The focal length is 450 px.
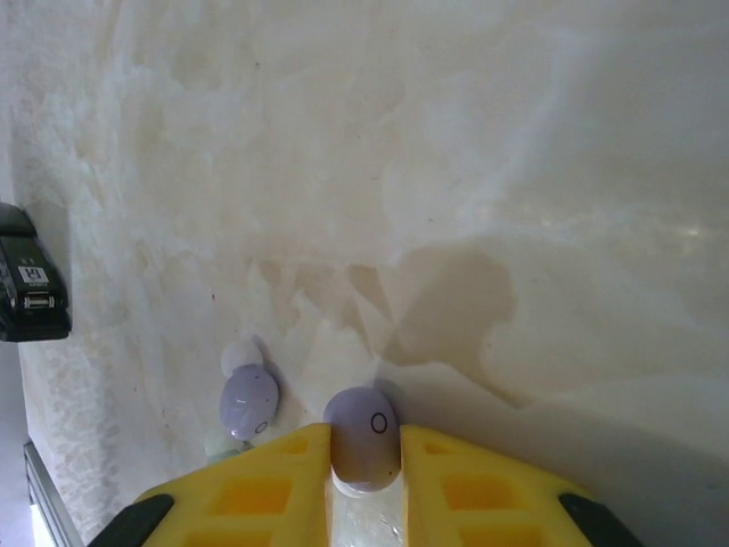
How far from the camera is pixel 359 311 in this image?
4.02 inches

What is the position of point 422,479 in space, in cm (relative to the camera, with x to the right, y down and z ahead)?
(0.9, 3.1, 6.8)

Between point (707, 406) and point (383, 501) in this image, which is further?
point (383, 501)

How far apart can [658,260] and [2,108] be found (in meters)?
0.477

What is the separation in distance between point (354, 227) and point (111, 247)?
17.1cm

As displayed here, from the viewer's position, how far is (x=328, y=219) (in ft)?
0.345

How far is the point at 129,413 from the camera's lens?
0.231 m

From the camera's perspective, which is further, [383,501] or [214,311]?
[214,311]

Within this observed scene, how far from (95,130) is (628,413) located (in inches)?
9.58

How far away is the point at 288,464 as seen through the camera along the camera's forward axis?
0.240 ft

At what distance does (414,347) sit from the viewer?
0.302 ft

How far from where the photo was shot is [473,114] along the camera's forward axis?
0.076 metres

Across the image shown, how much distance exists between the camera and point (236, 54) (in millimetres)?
123

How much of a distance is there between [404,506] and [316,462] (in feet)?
0.072

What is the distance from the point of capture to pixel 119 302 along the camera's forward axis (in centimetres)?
22.1

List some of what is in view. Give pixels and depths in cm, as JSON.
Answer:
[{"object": "lavender earbud", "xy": [365, 433], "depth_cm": 8.8}]

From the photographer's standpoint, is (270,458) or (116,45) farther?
(116,45)

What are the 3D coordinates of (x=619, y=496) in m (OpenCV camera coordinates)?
(0.039, 0.033, 0.067)
